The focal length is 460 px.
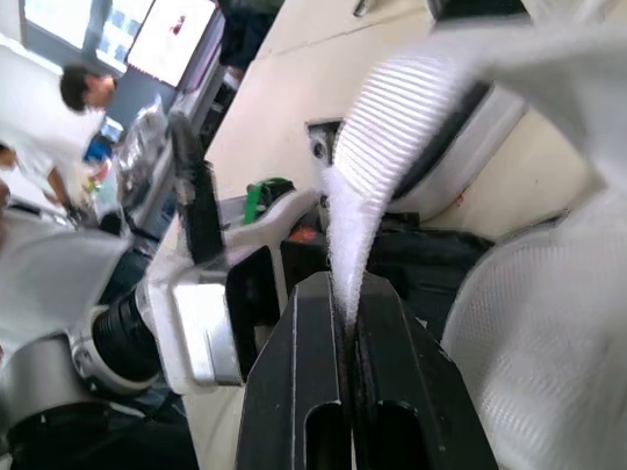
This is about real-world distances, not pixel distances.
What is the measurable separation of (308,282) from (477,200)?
157mm

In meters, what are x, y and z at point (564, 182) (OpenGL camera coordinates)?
(0.103, 0.021, -0.185)

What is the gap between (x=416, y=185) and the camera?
23.0cm

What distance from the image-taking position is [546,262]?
11.8 cm

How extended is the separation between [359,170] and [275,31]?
2.193ft

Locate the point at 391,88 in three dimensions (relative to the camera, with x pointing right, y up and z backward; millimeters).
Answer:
(14, 25, -79)

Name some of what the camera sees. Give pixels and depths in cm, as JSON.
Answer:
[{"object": "white strap", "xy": [368, 189], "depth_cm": 7.9}]

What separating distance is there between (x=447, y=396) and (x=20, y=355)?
12.89 inches

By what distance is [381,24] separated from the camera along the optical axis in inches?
15.27

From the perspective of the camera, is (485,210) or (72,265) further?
(72,265)

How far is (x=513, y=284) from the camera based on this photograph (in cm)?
12.1

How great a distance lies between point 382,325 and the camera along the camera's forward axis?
0.238ft

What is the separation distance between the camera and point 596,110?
0.290ft

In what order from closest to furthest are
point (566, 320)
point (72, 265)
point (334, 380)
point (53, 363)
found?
point (334, 380) → point (566, 320) → point (53, 363) → point (72, 265)

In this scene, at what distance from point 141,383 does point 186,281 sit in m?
0.20

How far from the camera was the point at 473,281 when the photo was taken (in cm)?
13.0

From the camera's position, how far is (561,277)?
0.377 feet

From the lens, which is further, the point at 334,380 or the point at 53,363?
the point at 53,363
